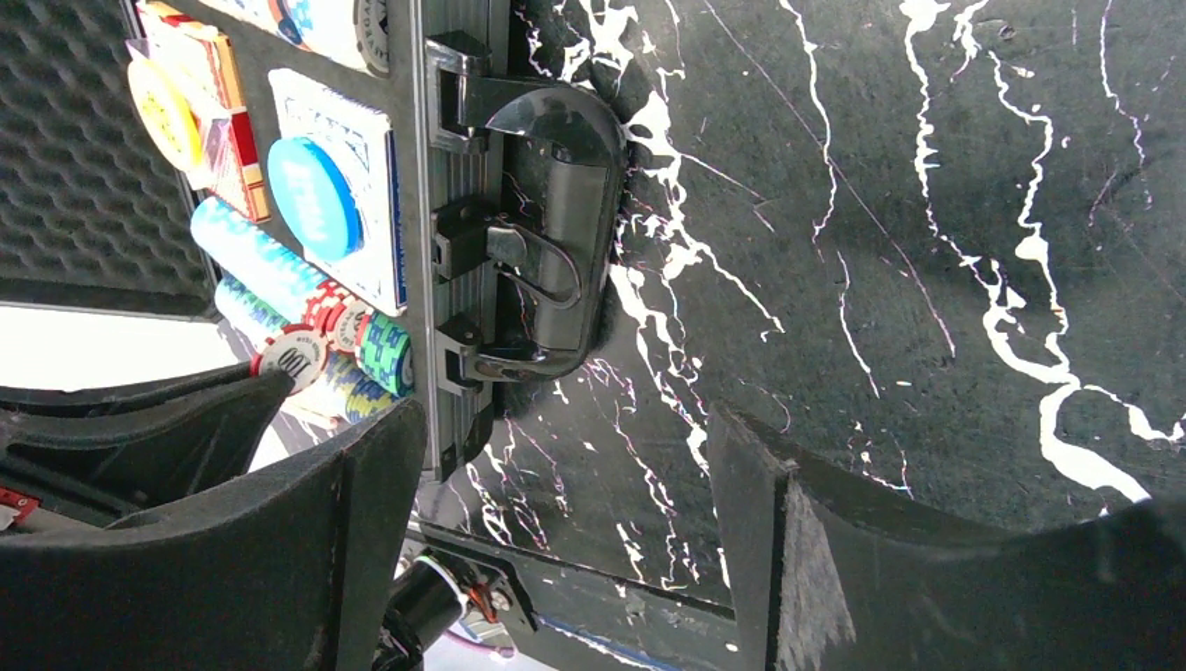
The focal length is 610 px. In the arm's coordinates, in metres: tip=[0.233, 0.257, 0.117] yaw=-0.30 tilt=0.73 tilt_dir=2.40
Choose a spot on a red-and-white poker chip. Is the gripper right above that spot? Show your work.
Red-and-white poker chip: at (294, 352)
Going straight down, the gripper lands at: (750, 267)
Offset right in the picture ≈ -0.185 m
Offset up in the picture ≈ -0.069 m
Picture right, in the arm's axes = (cos(yaw), sin(yaw)) = (cos(-0.30), sin(-0.30)) = (0.955, -0.296)
Picture up, in the arm's axes = (-sin(yaw), cos(yaw)) = (0.296, 0.955)
Move = offset right × picture right + offset up × picture up = -0.185 × (0.955, -0.296) + (-0.069) × (0.296, 0.955) = (-0.197, -0.011) m
New position = tip + move = (0.233, 0.257) + (-0.197, -0.011) = (0.036, 0.246) m
Distance to move = √((-0.197)² + (-0.011)²) = 0.197 m
Lined up (within 0.02 m)? 0.197 ≥ 0.02, so no
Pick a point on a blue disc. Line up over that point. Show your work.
Blue disc: at (311, 189)
Going straight down, the gripper lands at: (750, 267)
Offset right in the picture ≈ -0.146 m
Offset up in the picture ≈ 0.018 m
Picture right, in the arm's axes = (cos(yaw), sin(yaw)) = (cos(-0.30), sin(-0.30)) = (0.955, -0.296)
Picture up, in the arm's axes = (-sin(yaw), cos(yaw)) = (0.296, 0.955)
Move = offset right × picture right + offset up × picture up = -0.146 × (0.955, -0.296) + 0.018 × (0.296, 0.955) = (-0.134, 0.060) m
New position = tip + move = (0.233, 0.257) + (-0.134, 0.060) = (0.099, 0.317) m
Distance to move = √((-0.134)² + 0.060²) = 0.147 m
Lined up to begin with (within 0.02 m)? 0.147 ≥ 0.02, so no
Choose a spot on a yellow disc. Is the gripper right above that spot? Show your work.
Yellow disc: at (162, 105)
Going straight down, the gripper lands at: (750, 267)
Offset right in the picture ≈ -0.260 m
Offset up in the picture ≈ 0.034 m
Picture right, in the arm's axes = (cos(yaw), sin(yaw)) = (cos(-0.30), sin(-0.30)) = (0.955, -0.296)
Picture up, in the arm's axes = (-sin(yaw), cos(yaw)) = (0.296, 0.955)
Move = offset right × picture right + offset up × picture up = -0.260 × (0.955, -0.296) + 0.034 × (0.296, 0.955) = (-0.238, 0.109) m
New position = tip + move = (0.233, 0.257) + (-0.238, 0.109) = (-0.005, 0.366) m
Distance to move = √((-0.238)² + 0.109²) = 0.262 m
Lined up (within 0.02 m)? 0.262 ≥ 0.02, so no
